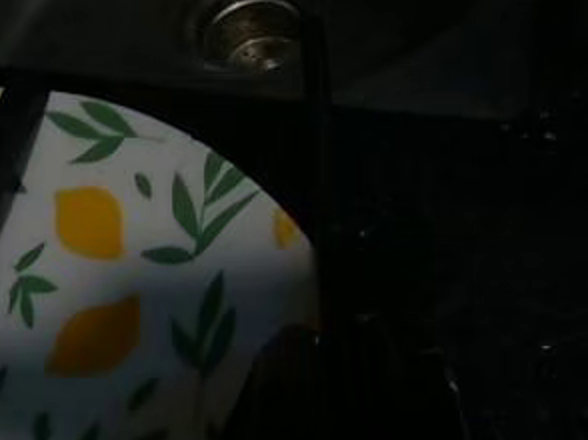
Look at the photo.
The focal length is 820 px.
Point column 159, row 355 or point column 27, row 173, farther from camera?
point column 27, row 173

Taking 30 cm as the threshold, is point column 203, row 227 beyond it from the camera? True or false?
false

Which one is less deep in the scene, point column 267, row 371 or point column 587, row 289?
point column 267, row 371

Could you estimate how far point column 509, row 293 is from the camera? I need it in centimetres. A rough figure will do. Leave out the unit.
15

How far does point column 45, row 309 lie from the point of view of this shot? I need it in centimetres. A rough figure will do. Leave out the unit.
14

